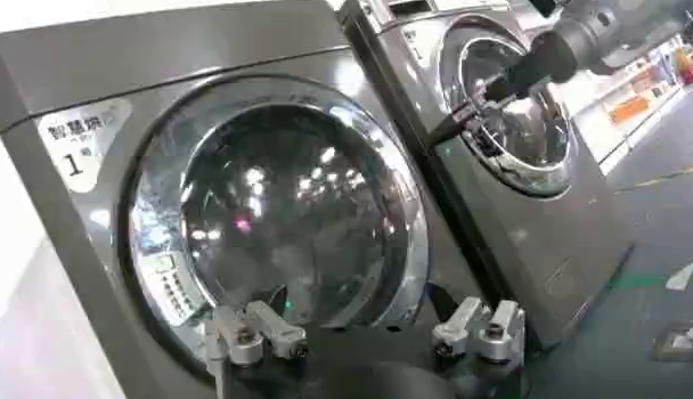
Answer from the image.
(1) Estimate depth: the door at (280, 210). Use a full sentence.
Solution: The z-distance from the camera to the door at (280, 210) is 0.691 m.
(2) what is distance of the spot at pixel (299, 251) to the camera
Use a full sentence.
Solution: From the lens, the spot at pixel (299, 251) is about 0.688 m away.
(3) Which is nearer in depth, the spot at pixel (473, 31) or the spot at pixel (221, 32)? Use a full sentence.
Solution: Looking at the spot at pixel (473, 31) and the spot at pixel (221, 32), the camera sits closer to the spot at pixel (221, 32).
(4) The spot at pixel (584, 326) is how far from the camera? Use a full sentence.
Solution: The distance from the camera to the spot at pixel (584, 326) comes out to 0.822 m.
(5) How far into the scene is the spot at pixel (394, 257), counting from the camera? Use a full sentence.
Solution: The z-distance from the camera to the spot at pixel (394, 257) is 0.715 m.
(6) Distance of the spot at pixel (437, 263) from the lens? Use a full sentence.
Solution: The distance from the camera to the spot at pixel (437, 263) is 0.755 m.
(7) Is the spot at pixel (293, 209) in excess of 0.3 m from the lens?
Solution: Yes
